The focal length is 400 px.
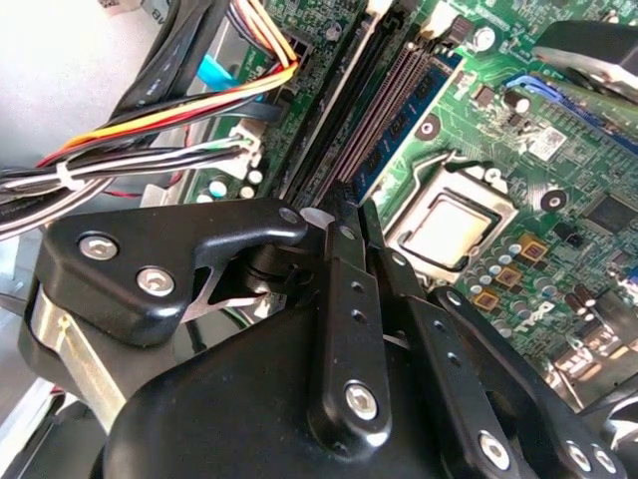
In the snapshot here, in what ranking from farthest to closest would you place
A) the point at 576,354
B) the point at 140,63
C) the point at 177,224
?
the point at 576,354 > the point at 140,63 > the point at 177,224

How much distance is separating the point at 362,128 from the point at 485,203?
70 mm

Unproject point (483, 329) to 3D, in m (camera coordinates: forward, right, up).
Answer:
(0.110, 0.046, -0.026)

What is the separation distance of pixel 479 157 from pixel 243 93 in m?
0.111

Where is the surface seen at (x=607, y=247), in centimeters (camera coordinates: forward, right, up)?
(20.2, 15.0, -0.6)

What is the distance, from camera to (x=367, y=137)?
16.7 cm

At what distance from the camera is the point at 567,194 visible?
18.7 centimetres

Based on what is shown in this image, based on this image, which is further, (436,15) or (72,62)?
(72,62)

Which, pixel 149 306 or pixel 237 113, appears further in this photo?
pixel 237 113

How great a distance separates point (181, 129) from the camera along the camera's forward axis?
0.182 meters

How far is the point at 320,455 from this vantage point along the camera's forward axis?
0.062 metres

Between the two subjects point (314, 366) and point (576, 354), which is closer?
point (314, 366)

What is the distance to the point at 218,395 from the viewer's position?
6.4 cm

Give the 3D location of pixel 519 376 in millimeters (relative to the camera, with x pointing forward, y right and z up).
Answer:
(96, 50, -34)

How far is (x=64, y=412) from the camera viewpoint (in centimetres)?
18.1

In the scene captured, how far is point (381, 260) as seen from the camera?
0.124m

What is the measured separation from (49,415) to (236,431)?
0.170 m

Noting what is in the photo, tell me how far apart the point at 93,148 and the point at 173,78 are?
0.115 ft

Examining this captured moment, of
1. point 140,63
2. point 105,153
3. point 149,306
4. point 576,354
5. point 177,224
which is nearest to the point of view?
point 149,306

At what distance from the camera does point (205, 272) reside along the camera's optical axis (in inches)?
3.94

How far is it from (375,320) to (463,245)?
0.124 metres

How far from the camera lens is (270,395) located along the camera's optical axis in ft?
0.224

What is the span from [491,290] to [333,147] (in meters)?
0.119
